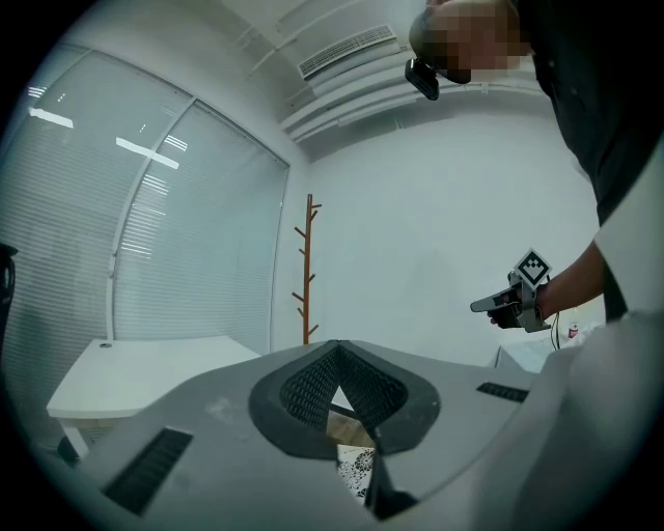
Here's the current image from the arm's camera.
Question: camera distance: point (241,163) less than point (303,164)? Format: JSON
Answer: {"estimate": true}

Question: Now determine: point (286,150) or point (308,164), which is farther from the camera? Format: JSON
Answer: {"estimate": "point (308,164)"}

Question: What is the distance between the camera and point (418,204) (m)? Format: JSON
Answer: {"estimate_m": 1.02}

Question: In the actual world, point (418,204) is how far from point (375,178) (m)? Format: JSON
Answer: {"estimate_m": 0.46}

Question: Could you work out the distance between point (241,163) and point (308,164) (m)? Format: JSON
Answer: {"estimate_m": 0.91}

